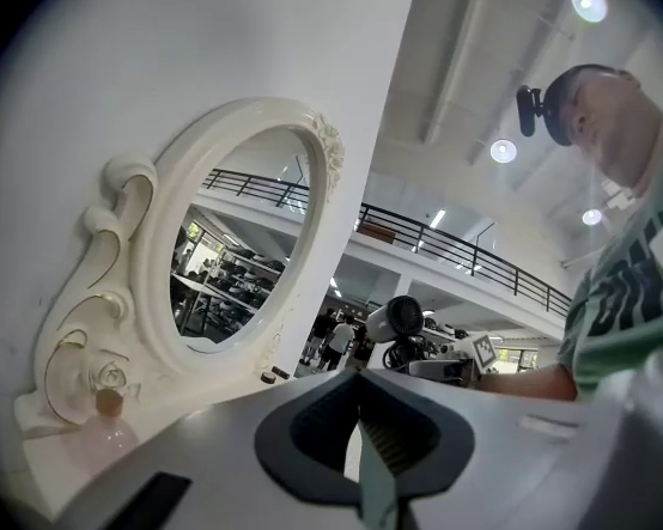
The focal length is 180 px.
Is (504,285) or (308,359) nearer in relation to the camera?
(504,285)

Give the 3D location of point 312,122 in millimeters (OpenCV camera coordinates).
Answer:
(-48, -325, 361)

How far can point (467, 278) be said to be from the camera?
2.990 metres

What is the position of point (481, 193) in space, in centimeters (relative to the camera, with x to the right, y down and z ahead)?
(393.9, -203.2, 376.0)

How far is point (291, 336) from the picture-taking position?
838 millimetres

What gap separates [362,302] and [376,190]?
11.002 ft

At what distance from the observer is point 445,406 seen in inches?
2.05

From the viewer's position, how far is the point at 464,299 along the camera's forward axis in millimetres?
2938

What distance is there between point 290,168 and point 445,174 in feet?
13.256

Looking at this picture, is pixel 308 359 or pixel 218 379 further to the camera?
pixel 308 359

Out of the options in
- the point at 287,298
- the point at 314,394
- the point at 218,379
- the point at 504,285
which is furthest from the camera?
the point at 504,285

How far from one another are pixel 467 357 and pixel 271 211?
409.5cm

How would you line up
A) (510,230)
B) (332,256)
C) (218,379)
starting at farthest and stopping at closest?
(510,230) → (332,256) → (218,379)

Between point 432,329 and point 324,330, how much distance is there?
8.542 ft

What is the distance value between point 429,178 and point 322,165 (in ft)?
16.454

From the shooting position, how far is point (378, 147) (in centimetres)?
437.3

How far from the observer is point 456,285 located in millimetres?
3010

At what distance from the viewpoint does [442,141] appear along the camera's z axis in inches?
141.79

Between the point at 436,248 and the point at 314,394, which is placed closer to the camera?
the point at 314,394

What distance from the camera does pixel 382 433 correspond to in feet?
0.228

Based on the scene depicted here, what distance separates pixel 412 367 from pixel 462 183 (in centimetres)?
548.2

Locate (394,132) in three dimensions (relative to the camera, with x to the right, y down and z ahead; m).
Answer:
(1.525, -3.471, 3.966)

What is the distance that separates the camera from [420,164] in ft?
13.676
